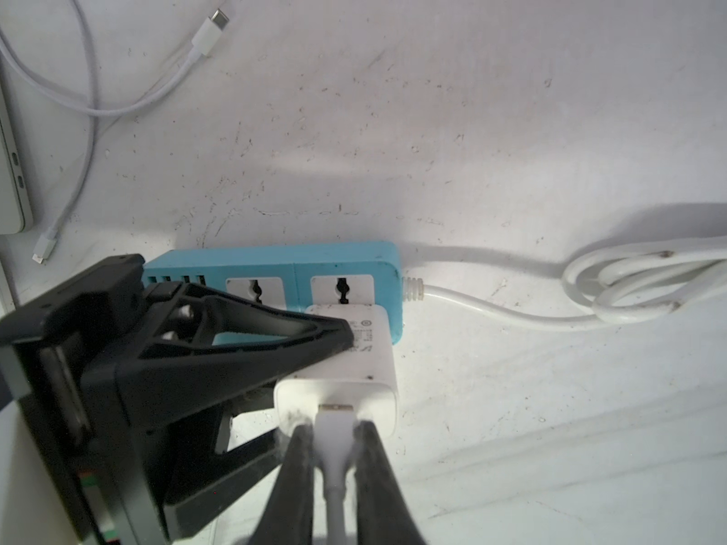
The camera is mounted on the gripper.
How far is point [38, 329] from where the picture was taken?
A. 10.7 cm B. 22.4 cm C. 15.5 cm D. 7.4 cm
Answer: D
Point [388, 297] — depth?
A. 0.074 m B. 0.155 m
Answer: B
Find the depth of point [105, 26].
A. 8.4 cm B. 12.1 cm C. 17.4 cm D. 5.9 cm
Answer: C
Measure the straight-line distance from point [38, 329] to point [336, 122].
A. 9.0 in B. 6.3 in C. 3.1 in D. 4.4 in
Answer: B
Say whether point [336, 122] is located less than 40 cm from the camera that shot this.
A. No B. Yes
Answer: B
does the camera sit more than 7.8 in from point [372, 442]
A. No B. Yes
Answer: A
